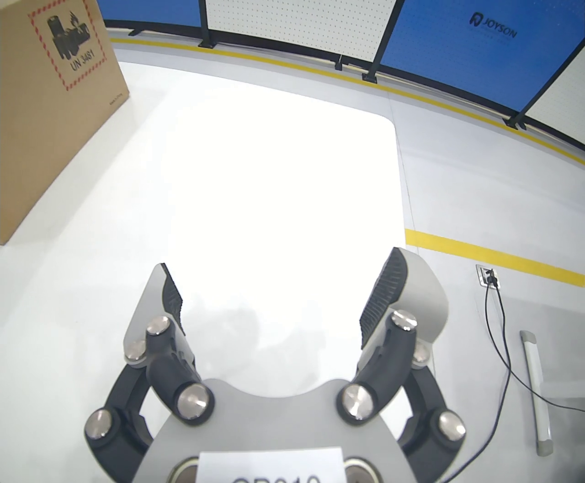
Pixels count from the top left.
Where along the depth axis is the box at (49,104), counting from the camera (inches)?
8.8 in
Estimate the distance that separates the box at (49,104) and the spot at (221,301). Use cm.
29.5 cm
